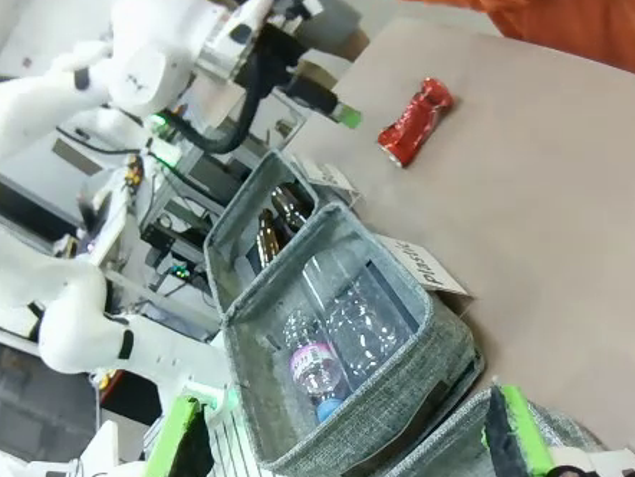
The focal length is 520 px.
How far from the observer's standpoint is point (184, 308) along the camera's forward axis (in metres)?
2.640

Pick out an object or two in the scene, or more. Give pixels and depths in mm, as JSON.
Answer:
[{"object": "red can", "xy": [417, 119], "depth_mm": 697}]

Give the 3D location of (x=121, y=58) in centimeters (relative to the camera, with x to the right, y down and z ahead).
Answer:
(-24.1, -22.3, 58.8)

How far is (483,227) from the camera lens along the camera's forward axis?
549 millimetres

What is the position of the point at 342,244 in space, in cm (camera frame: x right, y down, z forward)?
(3.2, 0.8, 67.0)

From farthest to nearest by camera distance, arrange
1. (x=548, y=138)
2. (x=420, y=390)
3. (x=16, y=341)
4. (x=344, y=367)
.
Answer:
(x=16, y=341), (x=344, y=367), (x=548, y=138), (x=420, y=390)

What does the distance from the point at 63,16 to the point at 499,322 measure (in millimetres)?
5547

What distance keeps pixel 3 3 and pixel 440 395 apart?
5.292 metres

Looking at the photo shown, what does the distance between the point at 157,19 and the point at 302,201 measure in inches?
14.23

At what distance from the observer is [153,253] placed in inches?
106.57

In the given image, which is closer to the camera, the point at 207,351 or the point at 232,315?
the point at 232,315

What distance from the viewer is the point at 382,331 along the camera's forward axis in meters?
0.578

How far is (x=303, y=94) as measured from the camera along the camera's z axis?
0.644m

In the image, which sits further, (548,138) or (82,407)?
(82,407)

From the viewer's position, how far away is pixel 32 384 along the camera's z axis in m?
4.022

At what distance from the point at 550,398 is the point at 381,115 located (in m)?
0.569

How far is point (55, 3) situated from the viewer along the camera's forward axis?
4527mm

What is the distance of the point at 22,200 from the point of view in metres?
4.602
